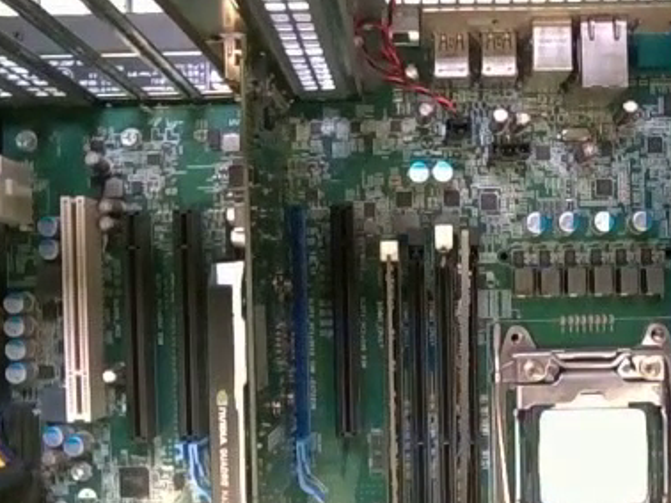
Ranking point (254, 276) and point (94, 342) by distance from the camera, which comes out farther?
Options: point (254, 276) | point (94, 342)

point (94, 342)

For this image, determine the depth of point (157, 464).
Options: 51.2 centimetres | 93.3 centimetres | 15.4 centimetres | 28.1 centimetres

28.1 centimetres

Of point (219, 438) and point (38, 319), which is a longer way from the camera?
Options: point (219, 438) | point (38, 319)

point (38, 319)

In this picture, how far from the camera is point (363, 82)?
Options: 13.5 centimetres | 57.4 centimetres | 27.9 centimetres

27.9 centimetres

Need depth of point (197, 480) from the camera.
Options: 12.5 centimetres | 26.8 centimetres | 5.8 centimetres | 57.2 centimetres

26.8 centimetres

